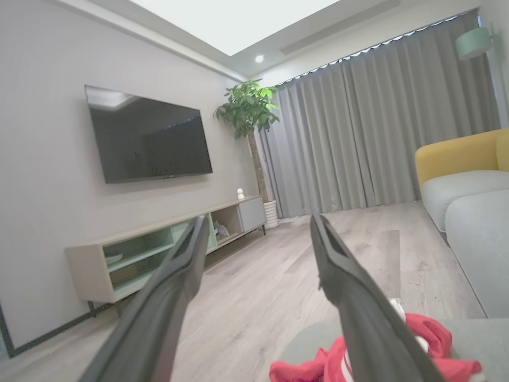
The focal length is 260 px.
The wall TV at (151, 138) — depth?
=> approximately 223 centimeters
the wall TV at (151, 138) how wide
=> approximately 72 centimeters
Identify whichever of the garment at (436, 340) and the potted plant at (246, 106) lies farther from the camera.
=> the potted plant
